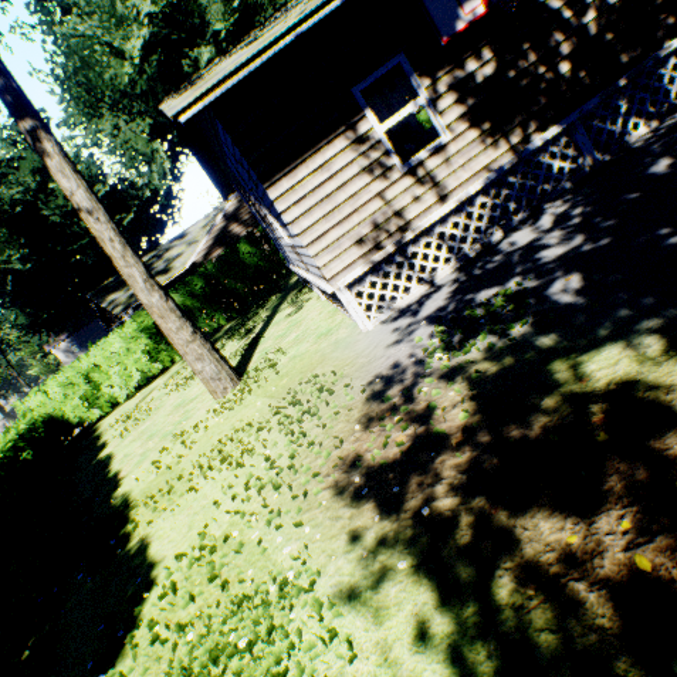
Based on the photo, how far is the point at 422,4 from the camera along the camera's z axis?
7.15 meters

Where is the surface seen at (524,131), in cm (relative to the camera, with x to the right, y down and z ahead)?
(319, -361, 824)

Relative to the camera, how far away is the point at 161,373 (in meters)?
21.7

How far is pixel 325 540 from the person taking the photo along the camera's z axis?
4.16 meters

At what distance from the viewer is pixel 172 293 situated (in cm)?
2110

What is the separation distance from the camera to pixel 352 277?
8071 millimetres

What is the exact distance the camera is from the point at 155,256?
92.2 ft

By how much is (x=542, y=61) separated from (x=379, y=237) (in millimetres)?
3988

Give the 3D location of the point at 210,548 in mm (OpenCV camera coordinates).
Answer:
(-1450, 2365, 5006)

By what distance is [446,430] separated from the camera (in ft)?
14.9

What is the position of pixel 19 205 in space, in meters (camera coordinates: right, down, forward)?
(-30.97, -12.95, 41.25)

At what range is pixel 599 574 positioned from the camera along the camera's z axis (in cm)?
264

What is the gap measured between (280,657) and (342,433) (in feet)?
8.89

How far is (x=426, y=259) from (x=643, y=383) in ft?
23.1

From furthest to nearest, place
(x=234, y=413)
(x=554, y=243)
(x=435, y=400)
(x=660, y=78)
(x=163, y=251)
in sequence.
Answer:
1. (x=163, y=251)
2. (x=660, y=78)
3. (x=234, y=413)
4. (x=554, y=243)
5. (x=435, y=400)

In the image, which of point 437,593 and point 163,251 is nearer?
point 437,593

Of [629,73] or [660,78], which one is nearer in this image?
[629,73]

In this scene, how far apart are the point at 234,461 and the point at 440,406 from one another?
3549mm

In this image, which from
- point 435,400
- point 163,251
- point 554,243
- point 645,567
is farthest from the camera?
point 163,251

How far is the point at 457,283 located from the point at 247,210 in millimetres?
22062

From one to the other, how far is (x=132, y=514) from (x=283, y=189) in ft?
20.3

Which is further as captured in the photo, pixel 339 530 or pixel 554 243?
pixel 554 243

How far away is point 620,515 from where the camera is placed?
9.36 feet
